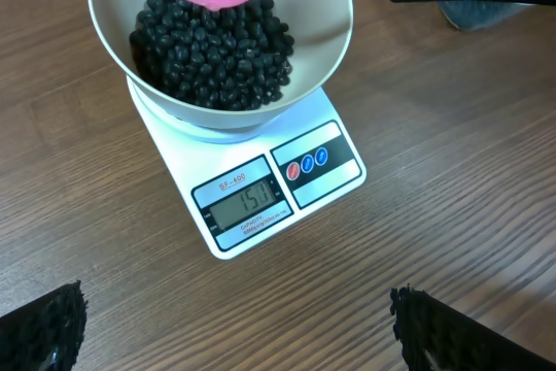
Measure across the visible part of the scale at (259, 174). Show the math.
Real size ≈ 14.9 cm
Opposite edges: (171, 173), (324, 93)
Apparent size = sqrt((324 - 171)^2 + (173 - 93)^2) = 173 px
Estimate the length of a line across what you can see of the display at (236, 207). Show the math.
Real size ≈ 5.1 cm
Opposite edges: (215, 219), (270, 189)
Apparent size = sqrt((270 - 215)^2 + (219 - 189)^2) = 63 px
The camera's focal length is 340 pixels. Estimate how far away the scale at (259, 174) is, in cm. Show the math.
Distance = focal length * real size / apparent size = 340 * 14.9 / 173 = 29.3 cm
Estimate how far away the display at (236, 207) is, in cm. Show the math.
Distance = focal length * real size / apparent size = 340 * 5.1 / 63 = 27.5 cm
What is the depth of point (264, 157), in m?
0.276
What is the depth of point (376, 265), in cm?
29.3
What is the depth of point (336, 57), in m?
0.214
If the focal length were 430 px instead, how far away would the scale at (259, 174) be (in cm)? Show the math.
Distance = focal length * real size / apparent size = 430 * 14.9 / 173 = 37.0 cm
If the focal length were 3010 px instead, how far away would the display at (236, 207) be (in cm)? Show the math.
Distance = focal length * real size / apparent size = 3010 * 5.1 / 63 = 243.7 cm
